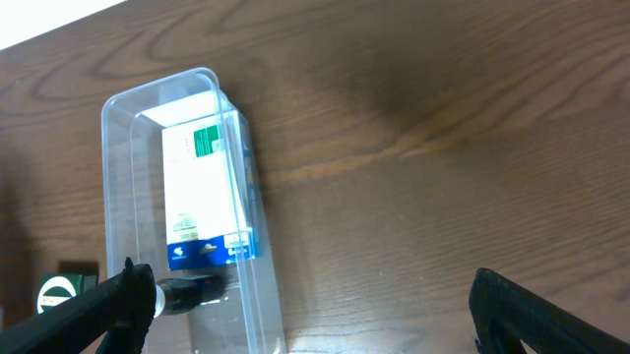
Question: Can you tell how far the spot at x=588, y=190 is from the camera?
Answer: Its depth is about 30.6 centimeters.

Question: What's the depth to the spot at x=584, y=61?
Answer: It's 32.8 centimeters away.

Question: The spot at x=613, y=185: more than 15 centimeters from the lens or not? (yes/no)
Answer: yes

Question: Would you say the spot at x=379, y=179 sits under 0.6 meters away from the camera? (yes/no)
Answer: yes

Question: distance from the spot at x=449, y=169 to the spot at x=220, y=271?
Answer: My estimate is 27.5 centimeters.

